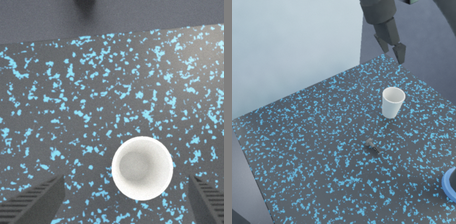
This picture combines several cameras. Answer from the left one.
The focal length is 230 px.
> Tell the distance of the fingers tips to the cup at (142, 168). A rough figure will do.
About 20 cm straight-line.
